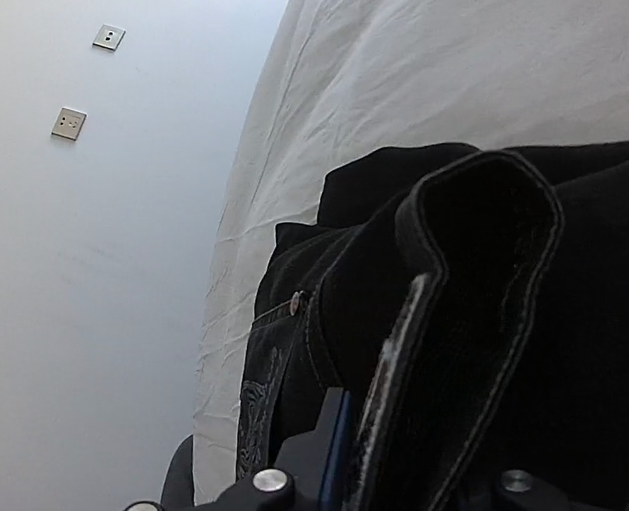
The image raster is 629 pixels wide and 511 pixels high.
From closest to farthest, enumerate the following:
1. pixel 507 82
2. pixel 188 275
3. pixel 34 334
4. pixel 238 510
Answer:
pixel 238 510, pixel 507 82, pixel 34 334, pixel 188 275

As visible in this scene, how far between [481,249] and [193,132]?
50.00 inches

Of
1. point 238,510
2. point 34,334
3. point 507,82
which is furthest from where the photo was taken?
point 34,334

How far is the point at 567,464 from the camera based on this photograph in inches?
3.64

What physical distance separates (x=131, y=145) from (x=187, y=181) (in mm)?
204

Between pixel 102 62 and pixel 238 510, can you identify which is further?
pixel 102 62

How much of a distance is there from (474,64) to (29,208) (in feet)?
3.807

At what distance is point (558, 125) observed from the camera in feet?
0.479

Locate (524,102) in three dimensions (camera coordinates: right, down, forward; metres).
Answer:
(0.088, -0.069, 0.164)

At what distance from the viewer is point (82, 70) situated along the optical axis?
109.1 centimetres

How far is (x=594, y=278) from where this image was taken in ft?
0.327

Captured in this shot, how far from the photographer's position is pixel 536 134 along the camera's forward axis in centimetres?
15.5

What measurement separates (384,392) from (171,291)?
1.140 m

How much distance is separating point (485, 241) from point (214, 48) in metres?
1.448

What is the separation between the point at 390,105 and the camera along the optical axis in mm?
259

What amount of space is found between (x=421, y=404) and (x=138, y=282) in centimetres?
113.3

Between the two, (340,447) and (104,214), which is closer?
(340,447)

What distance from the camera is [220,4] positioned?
1.346 m

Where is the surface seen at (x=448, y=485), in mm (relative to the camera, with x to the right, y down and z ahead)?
(26, 47, 77)

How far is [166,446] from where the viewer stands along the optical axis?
106.3 centimetres

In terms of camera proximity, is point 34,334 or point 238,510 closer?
point 238,510

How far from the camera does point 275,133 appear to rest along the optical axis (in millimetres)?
442

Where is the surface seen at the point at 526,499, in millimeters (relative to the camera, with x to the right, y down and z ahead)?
(39, 47, 66)
